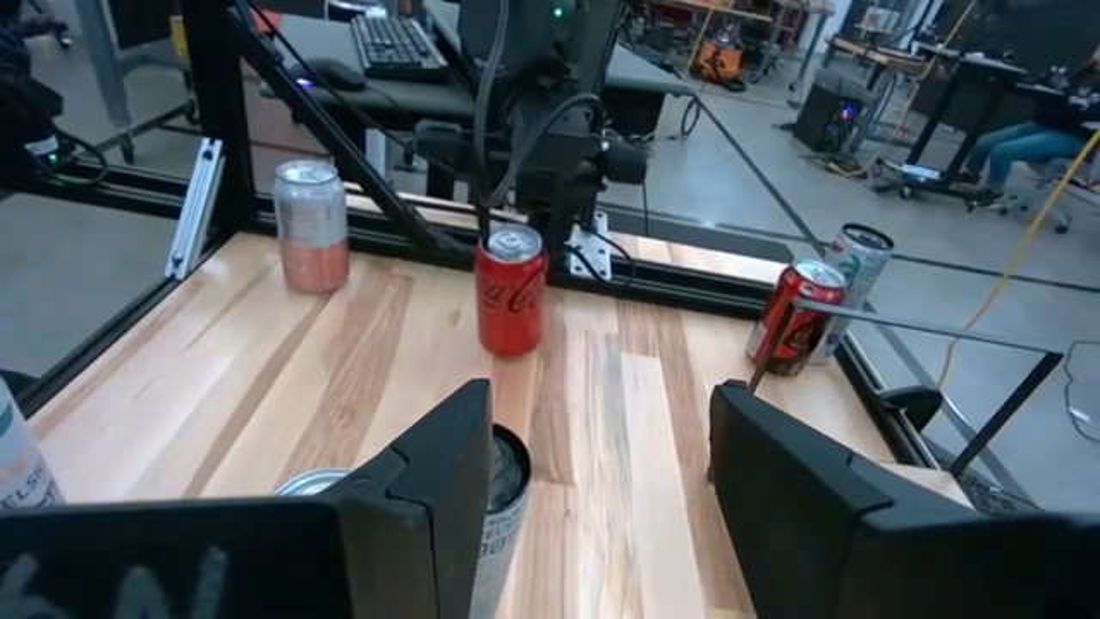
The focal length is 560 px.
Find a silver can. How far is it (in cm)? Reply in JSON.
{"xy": [28, 484], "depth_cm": 25.8}
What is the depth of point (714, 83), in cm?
554.6
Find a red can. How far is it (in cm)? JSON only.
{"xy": [812, 281], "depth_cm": 55.8}
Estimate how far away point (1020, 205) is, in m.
4.441
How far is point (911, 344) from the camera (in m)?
2.436
